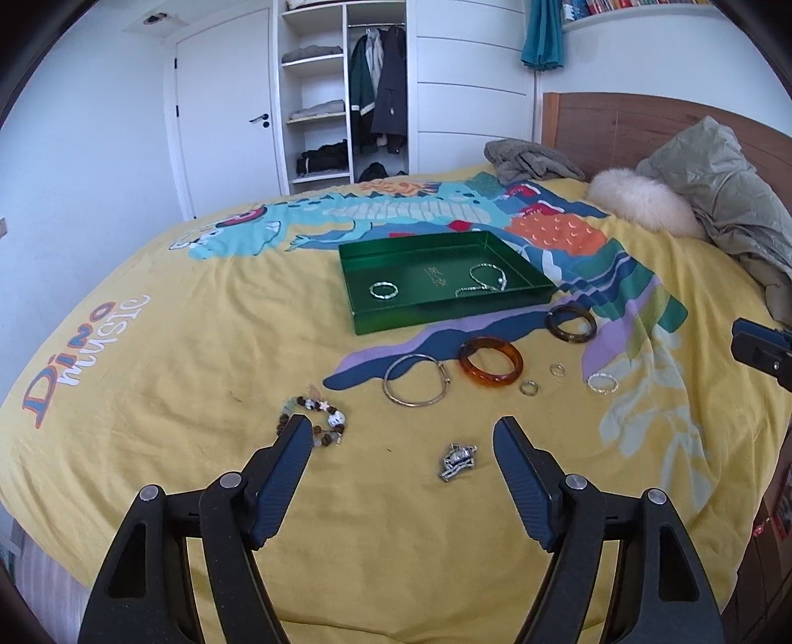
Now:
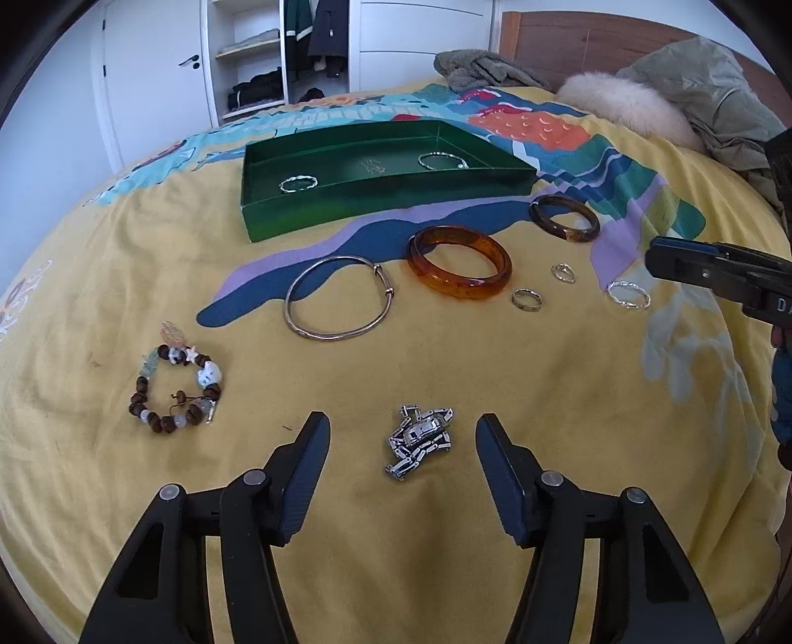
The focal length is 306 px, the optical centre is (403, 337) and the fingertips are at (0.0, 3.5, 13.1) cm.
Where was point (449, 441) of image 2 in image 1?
[473, 463]
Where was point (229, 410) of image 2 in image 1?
[351, 439]
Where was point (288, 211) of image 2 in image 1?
[380, 315]
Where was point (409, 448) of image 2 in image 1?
[452, 464]
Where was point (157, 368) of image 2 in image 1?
[294, 410]
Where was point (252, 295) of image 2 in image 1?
[361, 373]
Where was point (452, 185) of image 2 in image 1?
[492, 298]
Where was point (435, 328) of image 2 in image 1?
[472, 404]
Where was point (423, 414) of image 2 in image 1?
[461, 448]
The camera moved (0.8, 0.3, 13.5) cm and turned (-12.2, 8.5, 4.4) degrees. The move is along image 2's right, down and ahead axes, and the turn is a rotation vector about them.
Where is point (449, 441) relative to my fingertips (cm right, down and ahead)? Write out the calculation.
Same point in image 1: (473, 463)
Lens distortion: too large to triangulate
Estimated depth: about 13.1 cm
Right of the camera: about 2.1 cm
Down from the camera: about 4.7 cm
From the fingertips = (right, down, depth) - fingertips = (2.1, 4.7, 13.1) - (0.0, 3.5, 13.1) = (2.1, 1.2, 0.0) cm
If I closed now, would that point be between the fingertips? maybe
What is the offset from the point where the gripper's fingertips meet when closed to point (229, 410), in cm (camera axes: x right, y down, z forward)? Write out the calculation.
Same point in image 1: (351, 439)
Lens distortion: too large to triangulate
Estimated depth: about 13.8 cm
Right of the camera: about -9.1 cm
Down from the camera: about 3.8 cm
From the fingertips = (right, down, depth) - fingertips = (-9.1, 3.8, 13.8) - (0.0, 3.5, 13.1) = (-9.1, 0.3, 0.7) cm
If I closed now, would that point be between the fingertips? no
